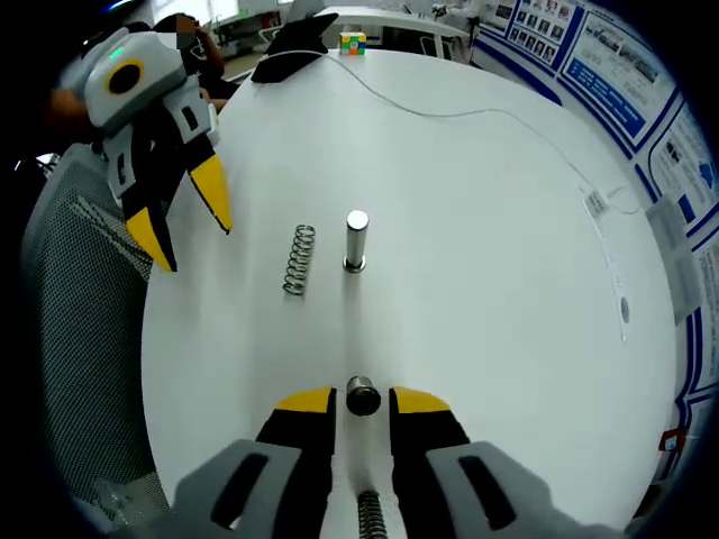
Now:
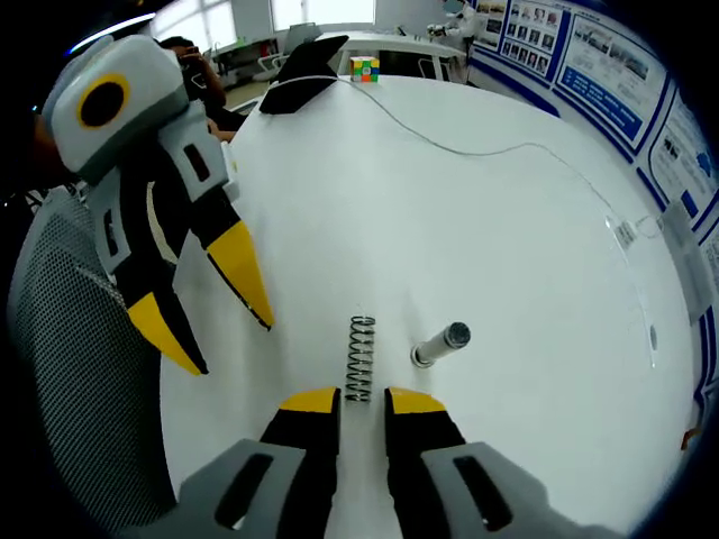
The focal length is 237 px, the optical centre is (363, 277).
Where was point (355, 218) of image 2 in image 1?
[316, 163]
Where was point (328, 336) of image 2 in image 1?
[281, 248]
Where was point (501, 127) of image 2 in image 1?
[477, 98]
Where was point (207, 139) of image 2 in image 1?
[198, 102]
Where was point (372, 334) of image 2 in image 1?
[314, 245]
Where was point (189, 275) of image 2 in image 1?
[179, 211]
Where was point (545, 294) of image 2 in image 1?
[488, 234]
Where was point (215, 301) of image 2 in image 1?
[199, 228]
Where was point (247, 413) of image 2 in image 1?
[212, 313]
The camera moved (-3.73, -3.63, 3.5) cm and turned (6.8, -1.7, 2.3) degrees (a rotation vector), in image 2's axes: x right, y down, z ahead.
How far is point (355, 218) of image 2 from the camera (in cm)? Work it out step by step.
In image 1: (316, 163)
Lens distortion: too large to triangulate
Depth ≈ 19.2 cm
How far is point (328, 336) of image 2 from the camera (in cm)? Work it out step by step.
In image 1: (281, 248)
Lens distortion: small
Without the rotation = (281, 248) rotated by (-6.8, 1.7, -2.3) degrees = (289, 280)
Parallax in y = 280 - 336 = -56 px
Pixels from centre = 280 - 277 = 3 px
Depth = (focal length × move down - pixels from centre × move ahead) / parallax = (237 × (-3.63) - 3 × 3.5) / (-56) = (-860.31 - 10.5) / (-56) = -870.81 / (-56) = 15.6 cm
